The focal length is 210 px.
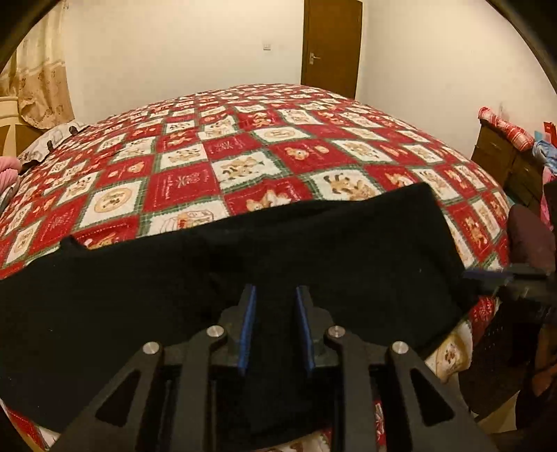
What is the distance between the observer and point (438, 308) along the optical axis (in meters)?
0.12

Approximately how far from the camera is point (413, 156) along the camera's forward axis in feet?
1.06

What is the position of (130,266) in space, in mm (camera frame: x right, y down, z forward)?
(-96, 20, 120)

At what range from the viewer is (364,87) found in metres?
2.17

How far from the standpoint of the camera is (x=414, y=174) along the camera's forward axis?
267 millimetres

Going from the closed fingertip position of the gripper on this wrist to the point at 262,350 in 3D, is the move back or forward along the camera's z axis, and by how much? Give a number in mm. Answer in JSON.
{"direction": "back", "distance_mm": 31}

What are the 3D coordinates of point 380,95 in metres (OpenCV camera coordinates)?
(1.342, -1.771, 1.966)

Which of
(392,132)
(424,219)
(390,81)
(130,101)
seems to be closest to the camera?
(424,219)

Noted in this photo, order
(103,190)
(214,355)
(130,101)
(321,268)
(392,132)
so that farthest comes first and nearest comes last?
(130,101)
(392,132)
(103,190)
(321,268)
(214,355)

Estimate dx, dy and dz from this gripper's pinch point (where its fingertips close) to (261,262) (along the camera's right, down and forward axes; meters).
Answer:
(-0.006, -0.019, 0.002)

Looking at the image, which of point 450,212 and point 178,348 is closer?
point 178,348

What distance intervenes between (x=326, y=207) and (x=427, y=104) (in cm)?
232.9

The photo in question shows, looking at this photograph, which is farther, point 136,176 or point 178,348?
point 136,176

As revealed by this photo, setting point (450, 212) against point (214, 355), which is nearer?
point (214, 355)

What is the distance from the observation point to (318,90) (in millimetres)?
873

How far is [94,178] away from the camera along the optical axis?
0.811ft

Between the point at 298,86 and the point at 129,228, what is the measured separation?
3.887 feet

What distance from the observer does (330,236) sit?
0.474ft

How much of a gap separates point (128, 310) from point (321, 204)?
6.19 inches

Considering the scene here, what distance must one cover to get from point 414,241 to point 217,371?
0.17 meters

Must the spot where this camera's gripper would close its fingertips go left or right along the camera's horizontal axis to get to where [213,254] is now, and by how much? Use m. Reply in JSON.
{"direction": "left", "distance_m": 0.037}

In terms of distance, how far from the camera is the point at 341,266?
0.442ft

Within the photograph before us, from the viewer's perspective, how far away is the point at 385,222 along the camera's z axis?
0.503 feet

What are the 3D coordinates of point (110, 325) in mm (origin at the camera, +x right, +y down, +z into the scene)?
(-98, 54, 93)

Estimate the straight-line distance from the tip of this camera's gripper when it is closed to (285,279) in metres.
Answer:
0.01

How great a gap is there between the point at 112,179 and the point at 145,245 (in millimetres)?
203

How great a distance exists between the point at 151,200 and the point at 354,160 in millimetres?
259
